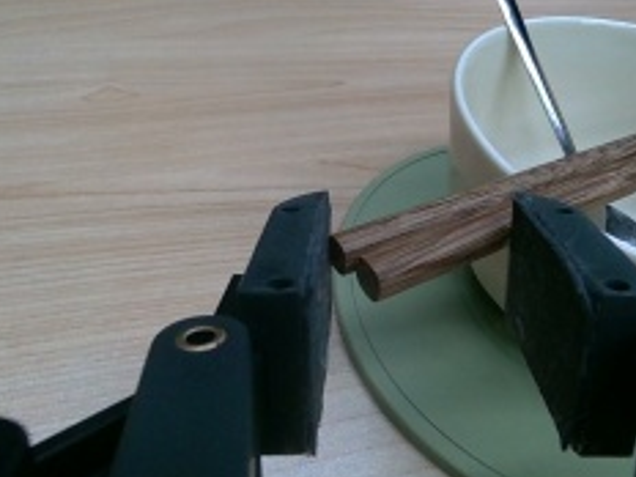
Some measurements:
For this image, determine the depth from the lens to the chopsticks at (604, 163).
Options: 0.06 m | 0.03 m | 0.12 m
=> 0.12 m
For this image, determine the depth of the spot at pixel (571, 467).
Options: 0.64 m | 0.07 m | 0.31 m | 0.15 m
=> 0.15 m
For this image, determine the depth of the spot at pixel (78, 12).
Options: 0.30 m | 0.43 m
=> 0.30 m
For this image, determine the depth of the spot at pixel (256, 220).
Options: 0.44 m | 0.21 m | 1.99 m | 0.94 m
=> 0.21 m
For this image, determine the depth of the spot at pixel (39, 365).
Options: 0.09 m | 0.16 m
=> 0.16 m
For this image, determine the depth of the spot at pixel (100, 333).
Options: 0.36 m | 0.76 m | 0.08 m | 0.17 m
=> 0.17 m
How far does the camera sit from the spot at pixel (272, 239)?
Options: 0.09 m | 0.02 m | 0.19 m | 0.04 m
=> 0.09 m
